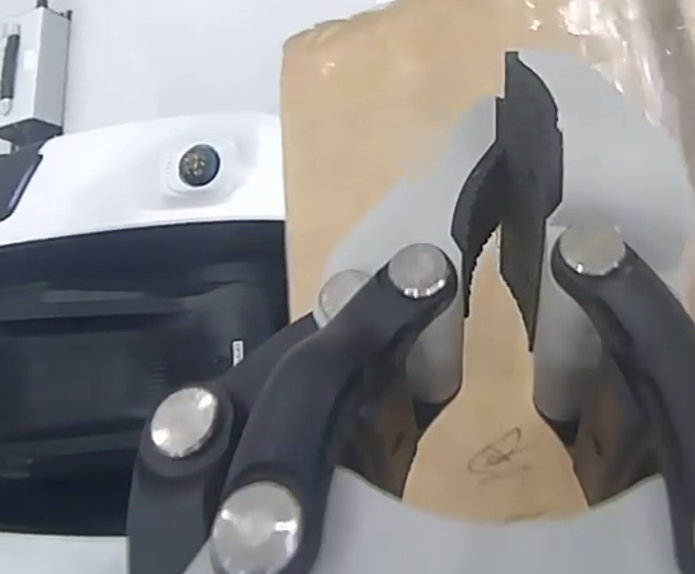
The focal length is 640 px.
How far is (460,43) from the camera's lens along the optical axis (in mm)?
171

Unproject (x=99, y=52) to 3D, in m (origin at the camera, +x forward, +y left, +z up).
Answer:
(1.283, 0.484, 0.444)

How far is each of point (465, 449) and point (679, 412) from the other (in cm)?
10.4

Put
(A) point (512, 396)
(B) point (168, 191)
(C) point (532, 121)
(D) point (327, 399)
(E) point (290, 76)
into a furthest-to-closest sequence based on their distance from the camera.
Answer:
(B) point (168, 191) > (E) point (290, 76) > (A) point (512, 396) > (C) point (532, 121) > (D) point (327, 399)

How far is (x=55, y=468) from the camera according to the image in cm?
82.2

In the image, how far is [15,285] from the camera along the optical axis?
85.8cm

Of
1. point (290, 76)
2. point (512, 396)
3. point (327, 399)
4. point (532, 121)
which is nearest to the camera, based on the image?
point (327, 399)

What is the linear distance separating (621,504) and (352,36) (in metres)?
0.161

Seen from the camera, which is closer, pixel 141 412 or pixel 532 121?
pixel 532 121

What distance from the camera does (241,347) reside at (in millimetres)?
831

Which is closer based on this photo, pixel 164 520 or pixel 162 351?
pixel 164 520

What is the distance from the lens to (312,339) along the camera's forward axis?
0.081m

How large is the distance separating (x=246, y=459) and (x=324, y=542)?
0.011 m

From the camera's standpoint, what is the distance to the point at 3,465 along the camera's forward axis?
0.806 m

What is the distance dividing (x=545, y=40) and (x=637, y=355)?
0.115 m

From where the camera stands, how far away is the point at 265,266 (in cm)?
82.9

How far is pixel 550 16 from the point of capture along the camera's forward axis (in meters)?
0.158

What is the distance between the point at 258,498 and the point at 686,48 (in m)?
0.141

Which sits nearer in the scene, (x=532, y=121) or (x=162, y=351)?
(x=532, y=121)

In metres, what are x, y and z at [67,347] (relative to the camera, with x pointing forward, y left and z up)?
(0.811, 0.297, -0.056)

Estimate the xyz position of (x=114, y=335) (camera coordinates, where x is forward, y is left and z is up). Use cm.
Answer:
(82.9, 25.6, -4.5)

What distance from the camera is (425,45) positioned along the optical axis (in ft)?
0.581

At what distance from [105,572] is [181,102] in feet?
2.405
